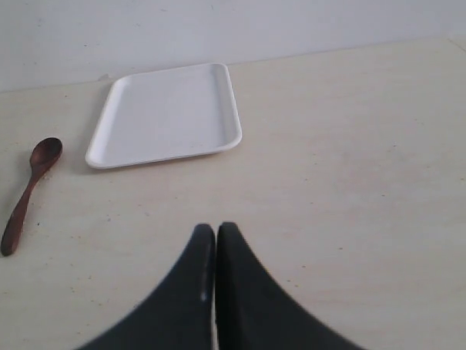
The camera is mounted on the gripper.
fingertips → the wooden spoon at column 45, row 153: 43.1 cm
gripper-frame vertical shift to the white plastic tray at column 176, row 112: Down 7.0 cm
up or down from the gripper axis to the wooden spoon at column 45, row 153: Down
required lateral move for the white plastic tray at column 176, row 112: Left
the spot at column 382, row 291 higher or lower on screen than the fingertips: Lower
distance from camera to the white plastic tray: 54.7 cm
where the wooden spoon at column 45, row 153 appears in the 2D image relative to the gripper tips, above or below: Above
